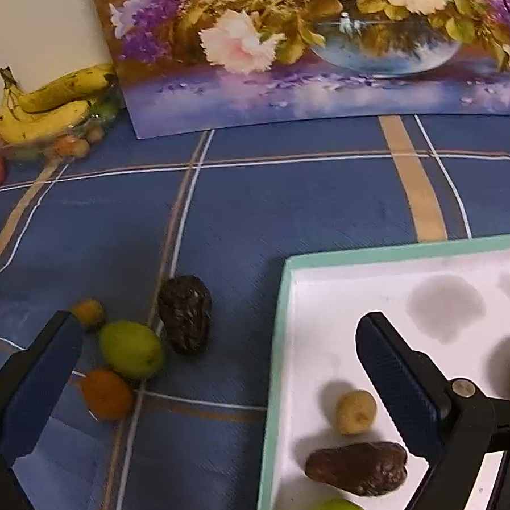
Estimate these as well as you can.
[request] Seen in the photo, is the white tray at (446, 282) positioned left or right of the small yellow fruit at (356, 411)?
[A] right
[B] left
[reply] [A] right
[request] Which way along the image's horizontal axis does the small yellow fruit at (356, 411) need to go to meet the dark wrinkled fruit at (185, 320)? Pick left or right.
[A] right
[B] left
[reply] [B] left
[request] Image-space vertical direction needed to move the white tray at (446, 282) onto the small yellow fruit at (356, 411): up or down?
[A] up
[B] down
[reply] [B] down
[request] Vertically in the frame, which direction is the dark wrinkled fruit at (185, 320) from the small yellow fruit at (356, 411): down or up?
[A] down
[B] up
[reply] [B] up
